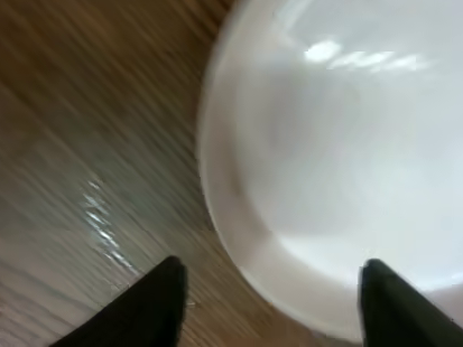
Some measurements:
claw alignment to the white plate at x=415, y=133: right: 6.2 cm, then up: 0.8 cm
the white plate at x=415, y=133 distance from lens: 15.7 cm
